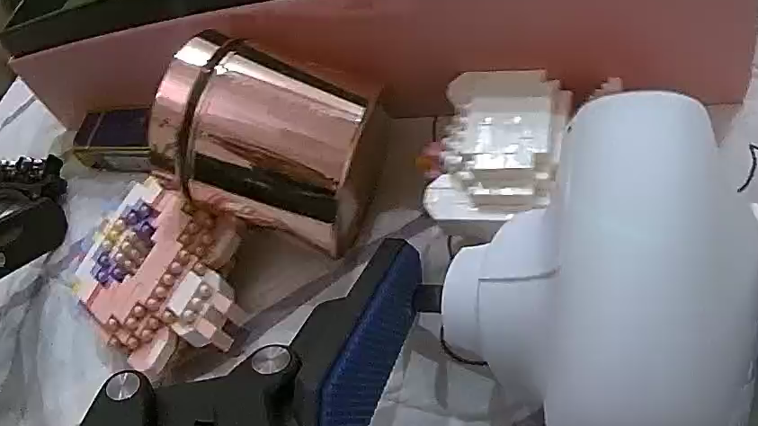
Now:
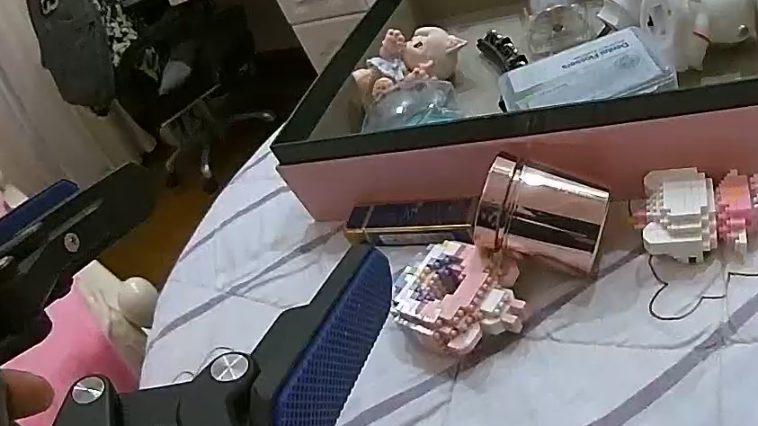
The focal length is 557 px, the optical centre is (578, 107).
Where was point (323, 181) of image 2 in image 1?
[52, 78]
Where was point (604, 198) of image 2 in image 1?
[356, 119]
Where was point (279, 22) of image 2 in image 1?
out of view
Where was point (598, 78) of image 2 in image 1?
out of view
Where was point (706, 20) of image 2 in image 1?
out of view
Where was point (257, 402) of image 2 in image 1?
on the gripper
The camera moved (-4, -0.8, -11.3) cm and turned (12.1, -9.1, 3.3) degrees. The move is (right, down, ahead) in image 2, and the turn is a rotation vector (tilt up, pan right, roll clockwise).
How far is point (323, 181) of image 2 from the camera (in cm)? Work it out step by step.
Match in image 1: (52, 78)
Lens distortion: too large to triangulate
Depth by eye ≈ 28.7 cm
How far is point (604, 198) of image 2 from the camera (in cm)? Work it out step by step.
Match in image 1: (356, 119)
Lens distortion: too large to triangulate
Depth by eye ≈ 22.8 cm
